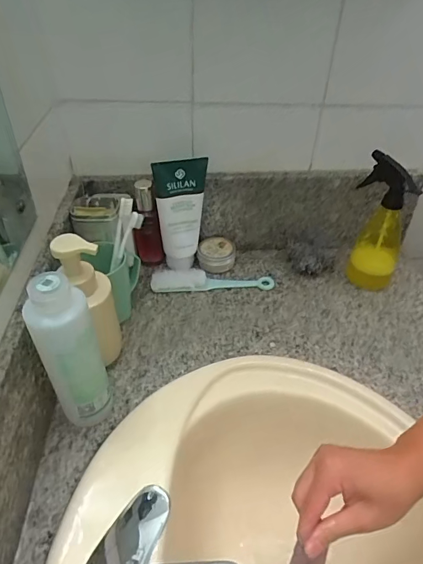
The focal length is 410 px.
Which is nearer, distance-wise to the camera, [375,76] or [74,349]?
[74,349]

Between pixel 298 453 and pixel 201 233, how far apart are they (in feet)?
1.305

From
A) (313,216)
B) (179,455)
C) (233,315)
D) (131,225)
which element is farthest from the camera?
(313,216)

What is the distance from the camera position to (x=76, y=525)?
41.9 cm

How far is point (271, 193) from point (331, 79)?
7.56 inches

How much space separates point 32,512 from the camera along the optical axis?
43.2 centimetres

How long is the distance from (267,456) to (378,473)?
0.188 m

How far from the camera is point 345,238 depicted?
29.75 inches

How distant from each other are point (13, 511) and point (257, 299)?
0.431 meters

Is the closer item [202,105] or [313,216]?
[202,105]

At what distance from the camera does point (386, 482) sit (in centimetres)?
34.6

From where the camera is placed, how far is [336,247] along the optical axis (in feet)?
2.516

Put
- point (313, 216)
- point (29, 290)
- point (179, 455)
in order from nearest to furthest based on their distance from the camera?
point (29, 290) < point (179, 455) < point (313, 216)

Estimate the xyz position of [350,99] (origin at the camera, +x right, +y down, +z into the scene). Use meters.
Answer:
(0.216, -0.282, 0.632)

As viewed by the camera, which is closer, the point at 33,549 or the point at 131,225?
the point at 33,549

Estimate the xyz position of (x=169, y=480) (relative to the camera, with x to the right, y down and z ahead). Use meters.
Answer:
(-0.050, 0.237, 0.488)

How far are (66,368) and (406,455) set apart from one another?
339 mm

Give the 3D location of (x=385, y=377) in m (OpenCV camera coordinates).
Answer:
(0.238, 0.131, 0.560)

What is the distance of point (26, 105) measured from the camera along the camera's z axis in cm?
56.7

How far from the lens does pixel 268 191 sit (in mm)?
697

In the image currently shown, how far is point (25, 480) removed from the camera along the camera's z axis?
0.425 metres

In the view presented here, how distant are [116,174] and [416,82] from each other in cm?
48.8

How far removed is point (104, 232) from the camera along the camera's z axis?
0.598 m
